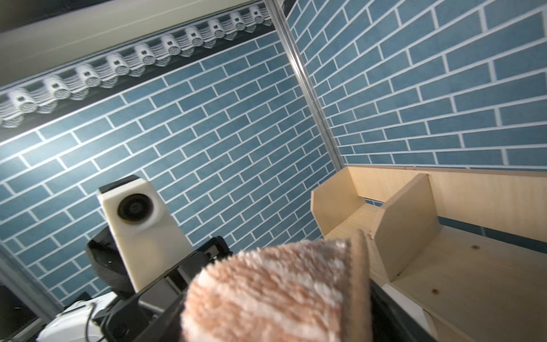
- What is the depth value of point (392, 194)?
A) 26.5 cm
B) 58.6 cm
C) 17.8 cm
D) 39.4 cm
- D) 39.4 cm
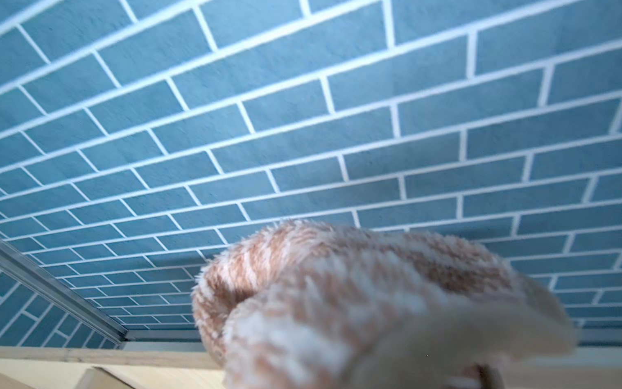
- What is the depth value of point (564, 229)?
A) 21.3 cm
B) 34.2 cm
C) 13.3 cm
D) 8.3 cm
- B) 34.2 cm
